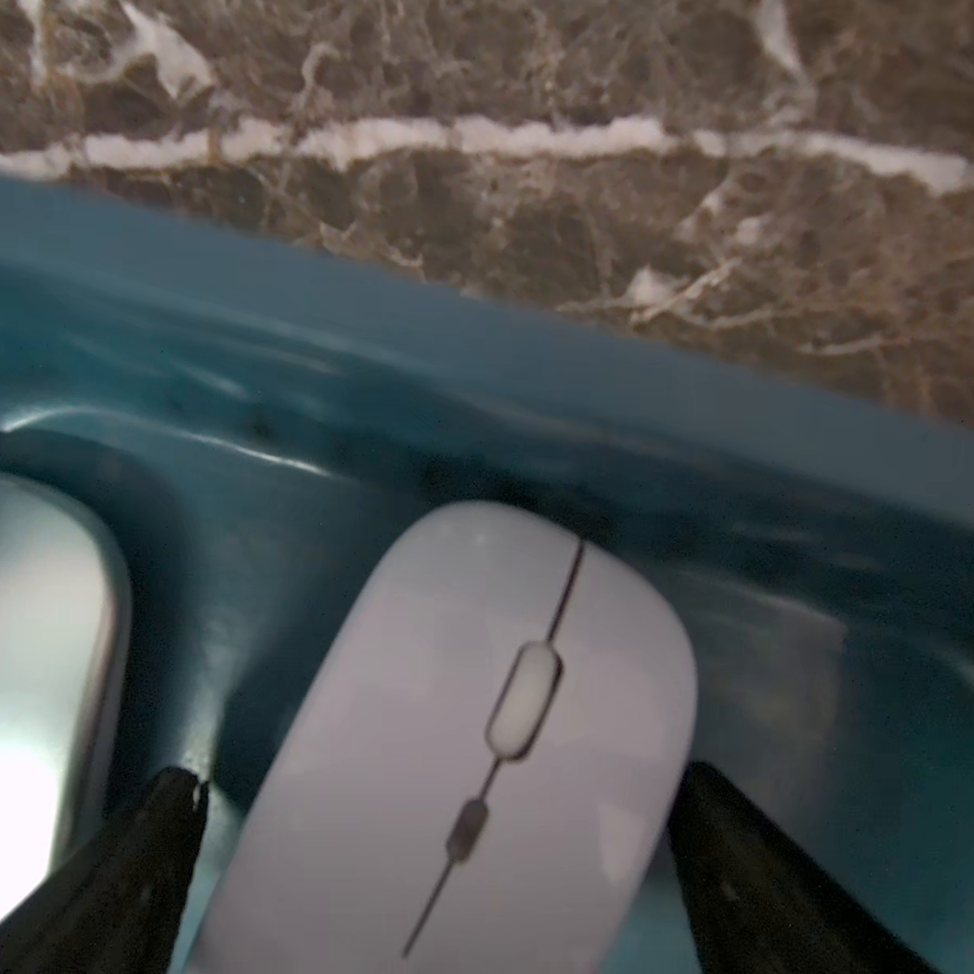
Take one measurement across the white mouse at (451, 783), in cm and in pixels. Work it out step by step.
Actual size ≈ 5.2 cm
Opposite edges: (296, 715), (646, 868)
Size in the image = √((646 - 296)² + (868 - 715)²) = 382 px
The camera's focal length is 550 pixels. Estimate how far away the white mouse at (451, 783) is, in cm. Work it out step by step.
Distance from the camera = focal length · actual size / size in the image = 550 · 5.2 / 382 = 7.5 cm
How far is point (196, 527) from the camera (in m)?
0.103
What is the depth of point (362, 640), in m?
0.077
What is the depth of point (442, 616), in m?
0.077
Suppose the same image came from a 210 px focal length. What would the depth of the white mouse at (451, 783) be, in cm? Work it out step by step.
Distance from the camera = focal length · actual size / size in the image = 210 · 5.2 / 382 = 2.9 cm
